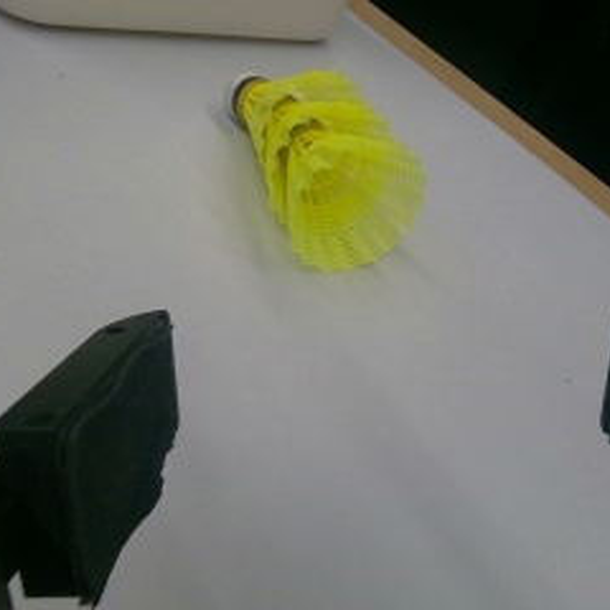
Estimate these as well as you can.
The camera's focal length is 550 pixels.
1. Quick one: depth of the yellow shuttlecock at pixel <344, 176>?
0.261 metres
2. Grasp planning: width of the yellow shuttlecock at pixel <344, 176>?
0.060 metres
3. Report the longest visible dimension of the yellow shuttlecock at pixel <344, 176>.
0.096 metres
